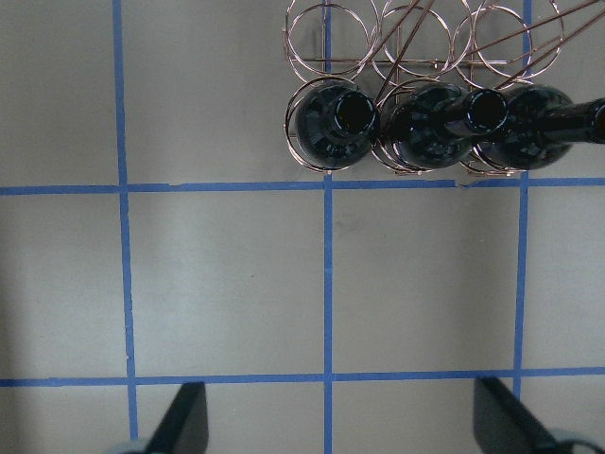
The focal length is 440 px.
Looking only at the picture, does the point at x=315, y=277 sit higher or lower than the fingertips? The point at x=315, y=277 is higher in the picture.
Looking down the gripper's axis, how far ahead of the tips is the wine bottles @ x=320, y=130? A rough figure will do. 19 cm along the approach axis.
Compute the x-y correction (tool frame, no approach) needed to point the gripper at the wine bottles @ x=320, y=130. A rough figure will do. Translate 0 cm to the left and 12 cm up.
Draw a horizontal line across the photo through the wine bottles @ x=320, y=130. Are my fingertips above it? No.
